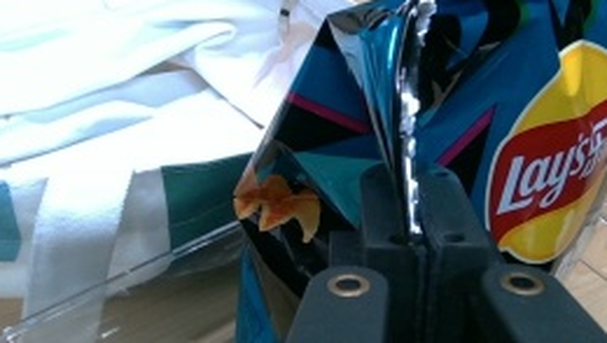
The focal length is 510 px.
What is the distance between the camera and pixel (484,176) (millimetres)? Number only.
128
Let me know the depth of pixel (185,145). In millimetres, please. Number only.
344
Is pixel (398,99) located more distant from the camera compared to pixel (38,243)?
no
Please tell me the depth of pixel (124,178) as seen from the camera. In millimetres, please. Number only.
175
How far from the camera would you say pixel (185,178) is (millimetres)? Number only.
189
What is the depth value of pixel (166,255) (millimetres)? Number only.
198
